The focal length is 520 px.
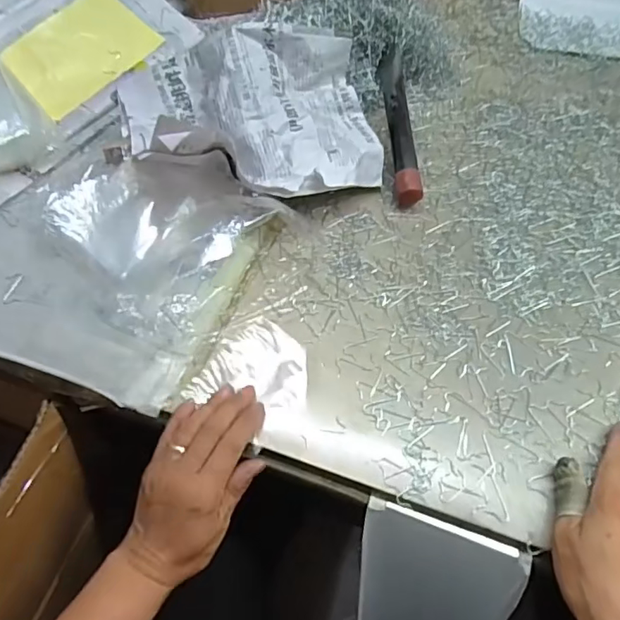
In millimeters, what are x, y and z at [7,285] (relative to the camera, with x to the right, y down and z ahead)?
(-290, -23, 499)

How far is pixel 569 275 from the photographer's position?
496mm

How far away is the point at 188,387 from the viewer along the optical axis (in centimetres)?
43.7

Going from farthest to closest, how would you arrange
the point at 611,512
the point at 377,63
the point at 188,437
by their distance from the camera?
the point at 377,63 → the point at 188,437 → the point at 611,512

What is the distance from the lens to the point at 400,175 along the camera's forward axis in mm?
549

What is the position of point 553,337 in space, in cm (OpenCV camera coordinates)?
(21.4, 2.4, 45.7)

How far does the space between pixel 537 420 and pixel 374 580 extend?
0.186m

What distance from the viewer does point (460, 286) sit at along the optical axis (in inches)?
19.39

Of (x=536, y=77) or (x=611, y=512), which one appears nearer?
(x=611, y=512)

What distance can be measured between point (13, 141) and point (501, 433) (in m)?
0.568

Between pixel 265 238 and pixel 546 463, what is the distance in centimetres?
32.6

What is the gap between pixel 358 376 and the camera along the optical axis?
1.440 ft

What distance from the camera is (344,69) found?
1.920 feet

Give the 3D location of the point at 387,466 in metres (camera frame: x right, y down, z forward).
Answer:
(0.058, 0.118, 0.393)

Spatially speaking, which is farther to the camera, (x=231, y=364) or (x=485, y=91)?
(x=485, y=91)

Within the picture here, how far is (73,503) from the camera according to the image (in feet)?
1.678

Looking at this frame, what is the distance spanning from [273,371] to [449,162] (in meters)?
0.330

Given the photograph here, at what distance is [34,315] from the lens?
1.563ft

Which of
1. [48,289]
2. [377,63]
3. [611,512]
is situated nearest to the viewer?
[611,512]

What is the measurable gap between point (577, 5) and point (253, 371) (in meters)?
0.757

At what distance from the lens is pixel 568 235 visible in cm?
52.6

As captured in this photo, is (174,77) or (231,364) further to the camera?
(174,77)

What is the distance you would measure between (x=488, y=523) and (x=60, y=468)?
36.9 cm
